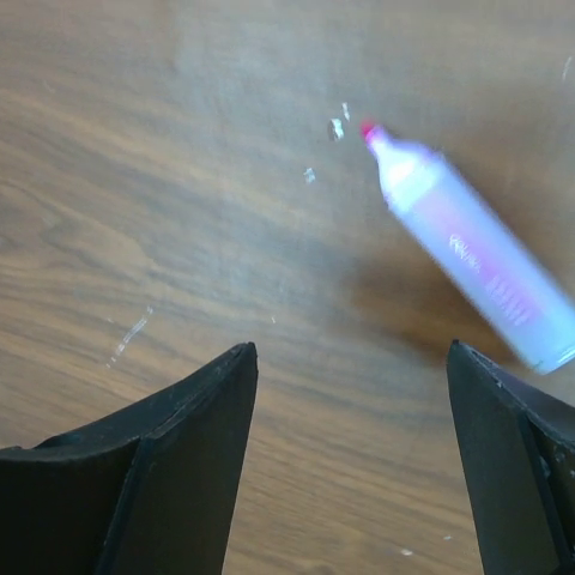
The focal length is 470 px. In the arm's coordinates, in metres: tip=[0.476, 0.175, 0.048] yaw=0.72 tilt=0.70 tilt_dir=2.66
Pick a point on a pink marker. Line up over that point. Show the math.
Pink marker: pixel (429, 197)
Where the gripper would land: (378, 320)
Offset right in the picture: about 0.020 m
Offset up in the picture: about 0.047 m
Picture right, in the arm's axes = (cos(yaw), sin(yaw)) = (cos(0.72), sin(0.72)) = (0.752, 0.659)
Picture up, in the arm's axes = (-sin(yaw), cos(yaw)) = (-0.659, 0.752)
Move = offset right * picture right + offset up * picture up = 0.020 * (0.752, 0.659) + 0.047 * (-0.659, 0.752) = (-0.016, 0.049) m
Target = tip + move = (0.476, 0.175) + (-0.016, 0.049) = (0.460, 0.224) m
Distance to move = sqrt((-0.016)^2 + 0.049^2) = 0.052 m
Lined up before the move (within 0.02 m)? 0.052 >= 0.02, so no
